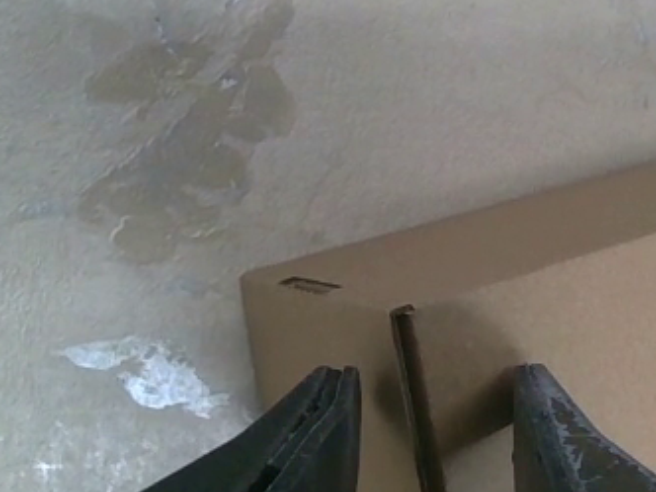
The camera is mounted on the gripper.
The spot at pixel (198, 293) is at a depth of 22 centimetres.
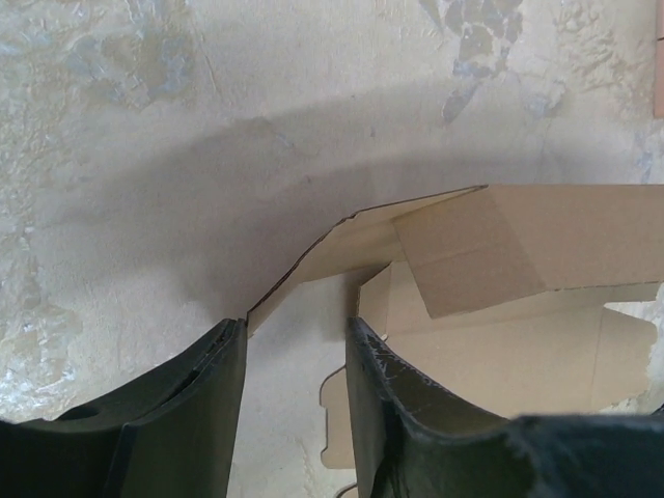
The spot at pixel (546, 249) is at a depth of 16 centimetres.
